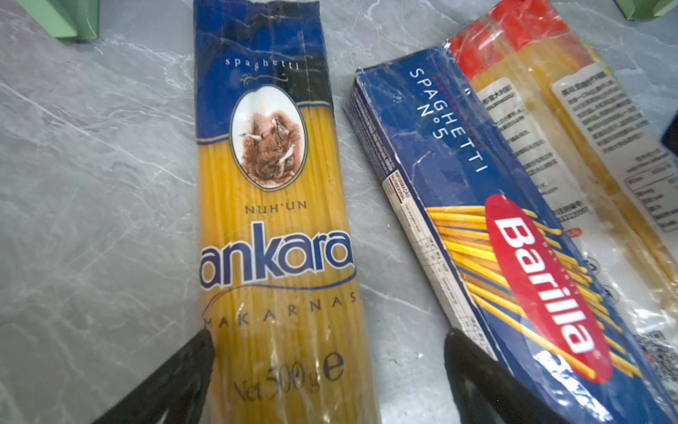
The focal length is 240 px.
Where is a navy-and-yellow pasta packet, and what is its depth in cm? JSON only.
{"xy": [514, 281], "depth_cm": 10.9}
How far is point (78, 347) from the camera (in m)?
0.112
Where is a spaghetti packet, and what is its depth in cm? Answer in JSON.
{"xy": [283, 318], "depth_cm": 9.9}
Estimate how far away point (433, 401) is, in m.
0.125
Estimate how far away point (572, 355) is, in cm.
10.2
